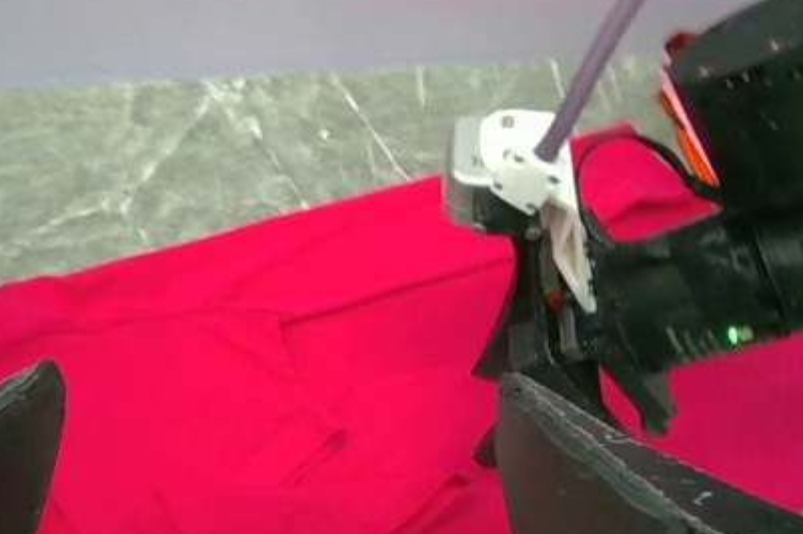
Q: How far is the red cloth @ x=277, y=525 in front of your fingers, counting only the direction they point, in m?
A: 0.105 m.
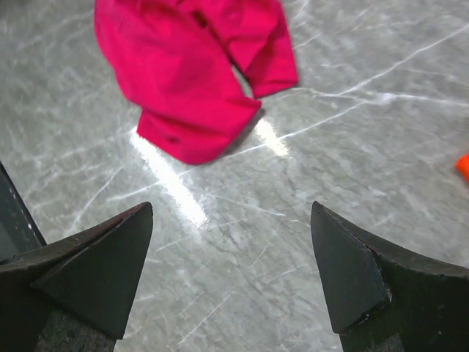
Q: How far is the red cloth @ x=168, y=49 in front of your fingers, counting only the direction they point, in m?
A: 0.223 m.
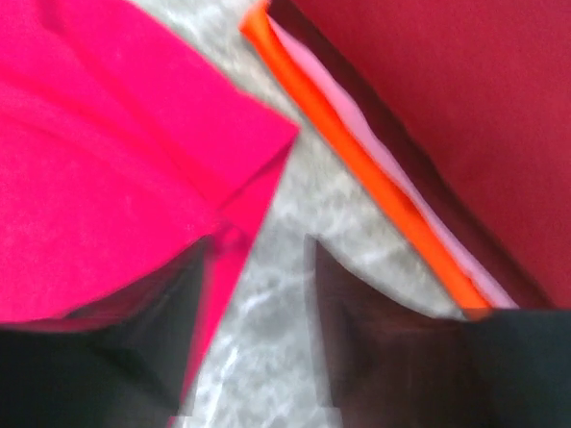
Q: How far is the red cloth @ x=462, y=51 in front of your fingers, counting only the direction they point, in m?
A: 0.024 m.
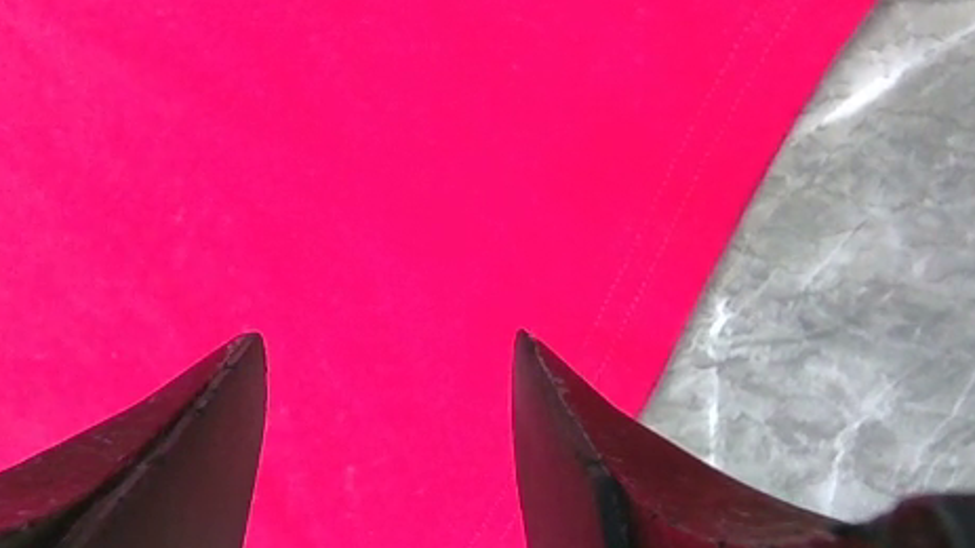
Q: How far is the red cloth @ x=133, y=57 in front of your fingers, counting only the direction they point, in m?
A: 0.121 m.
